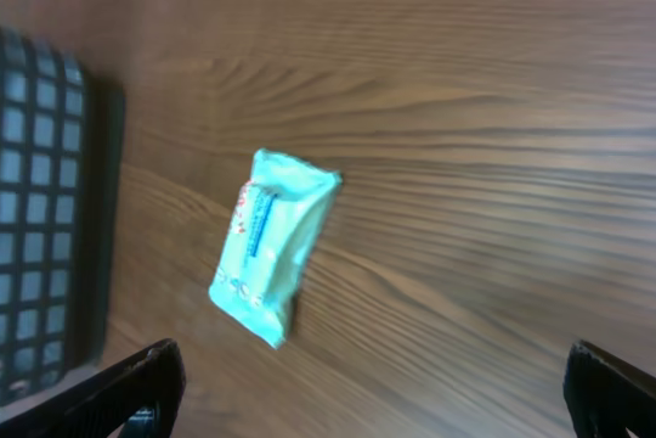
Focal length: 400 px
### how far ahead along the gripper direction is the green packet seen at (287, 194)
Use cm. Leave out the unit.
18.7

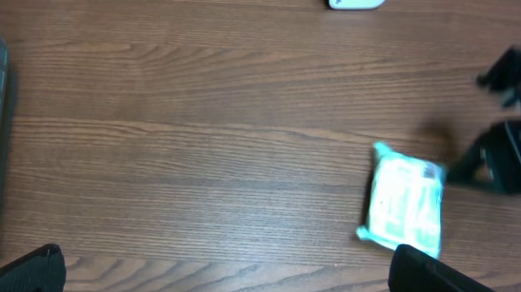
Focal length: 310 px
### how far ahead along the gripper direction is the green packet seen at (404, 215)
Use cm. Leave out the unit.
18.4

